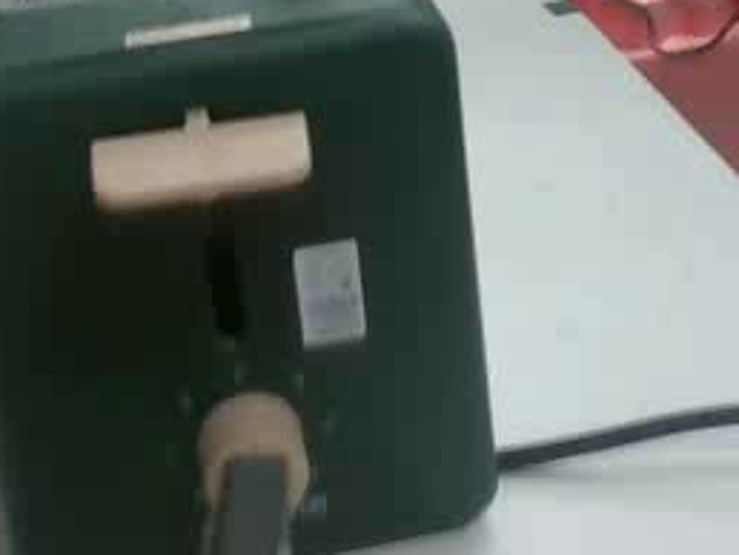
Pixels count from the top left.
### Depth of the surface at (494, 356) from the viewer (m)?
Somewhere near 0.559 metres.

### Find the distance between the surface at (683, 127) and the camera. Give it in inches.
26.6 inches.

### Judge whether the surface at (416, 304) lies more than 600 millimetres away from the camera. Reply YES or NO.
NO

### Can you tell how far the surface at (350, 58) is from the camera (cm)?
I'd say 40.2 centimetres.

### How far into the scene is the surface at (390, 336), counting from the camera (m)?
Depth: 0.444 metres.

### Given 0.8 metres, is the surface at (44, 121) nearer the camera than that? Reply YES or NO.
YES

